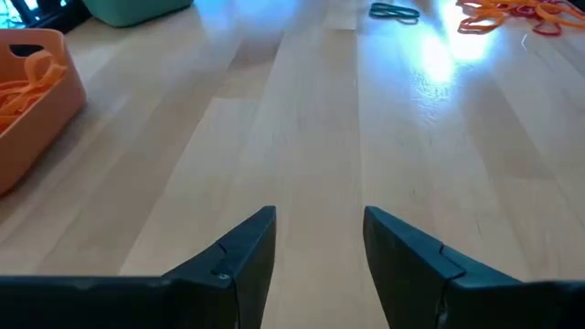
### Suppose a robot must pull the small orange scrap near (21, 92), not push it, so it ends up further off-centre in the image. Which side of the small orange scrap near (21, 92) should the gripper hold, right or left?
left

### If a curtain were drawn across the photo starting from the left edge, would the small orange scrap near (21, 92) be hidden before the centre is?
yes

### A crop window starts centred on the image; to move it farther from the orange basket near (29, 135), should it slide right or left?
right

